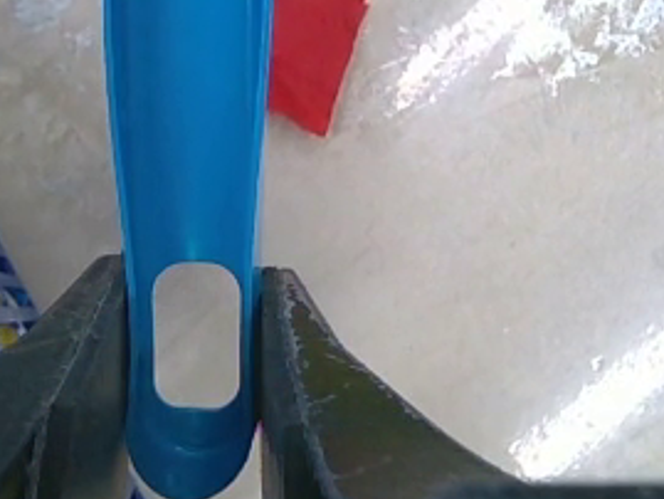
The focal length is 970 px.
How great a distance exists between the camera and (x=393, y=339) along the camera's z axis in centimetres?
40.1

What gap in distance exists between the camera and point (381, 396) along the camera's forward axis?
0.316 feet

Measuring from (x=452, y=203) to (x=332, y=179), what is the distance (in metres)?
0.051

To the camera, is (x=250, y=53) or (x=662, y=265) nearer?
(x=250, y=53)

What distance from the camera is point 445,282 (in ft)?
1.319

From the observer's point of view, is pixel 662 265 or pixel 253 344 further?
pixel 662 265

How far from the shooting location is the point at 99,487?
0.357 feet

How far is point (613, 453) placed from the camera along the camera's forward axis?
400 millimetres

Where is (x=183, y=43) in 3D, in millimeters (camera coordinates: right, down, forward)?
(-19, -27, 121)

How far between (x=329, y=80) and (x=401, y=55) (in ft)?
0.112

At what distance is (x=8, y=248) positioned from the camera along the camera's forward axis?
403mm

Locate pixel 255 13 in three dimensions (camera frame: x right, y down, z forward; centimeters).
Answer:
(-1.0, -3.0, 12.1)

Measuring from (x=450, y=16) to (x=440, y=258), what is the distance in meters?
0.102

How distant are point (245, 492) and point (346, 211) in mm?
120

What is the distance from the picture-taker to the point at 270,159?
0.404 meters

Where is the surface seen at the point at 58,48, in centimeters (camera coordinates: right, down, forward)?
(-12.0, -8.7, 40.5)

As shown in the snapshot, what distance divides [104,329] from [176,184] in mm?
24

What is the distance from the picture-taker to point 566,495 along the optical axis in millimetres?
36

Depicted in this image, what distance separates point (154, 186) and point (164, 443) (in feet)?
0.120

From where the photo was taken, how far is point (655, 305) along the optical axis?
402mm
